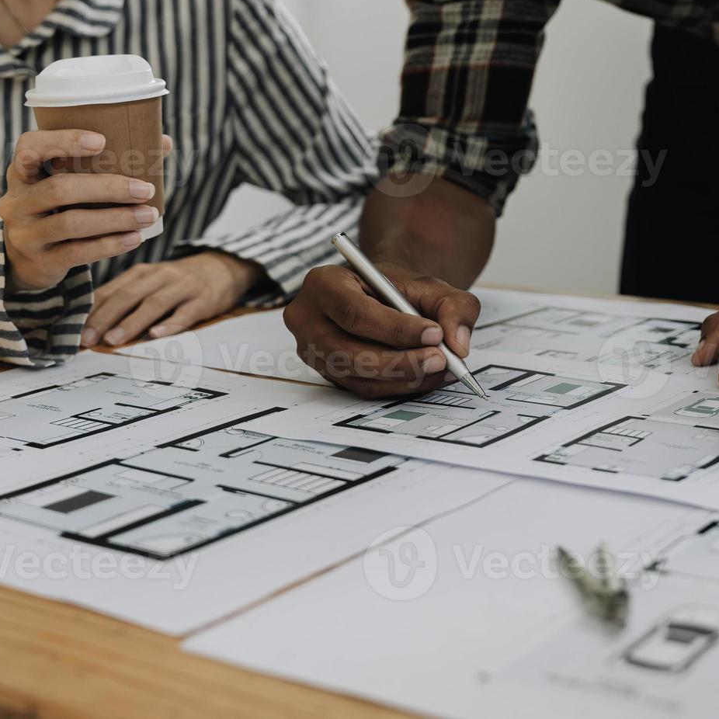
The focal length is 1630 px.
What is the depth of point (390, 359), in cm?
100.0
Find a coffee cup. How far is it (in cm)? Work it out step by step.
Location: (108, 115)
Endpoints: (65, 59), (161, 232)
Size in the image = sqrt((161 - 65)**2 + (232 - 59)**2) = 198 px
Actual size ~ 12.0 cm
Distance from the camera = focal length * actual size / size in the image = 1630 * 12.0 / 198 = 98.8 cm
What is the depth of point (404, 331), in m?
1.01
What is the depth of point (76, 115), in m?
0.98
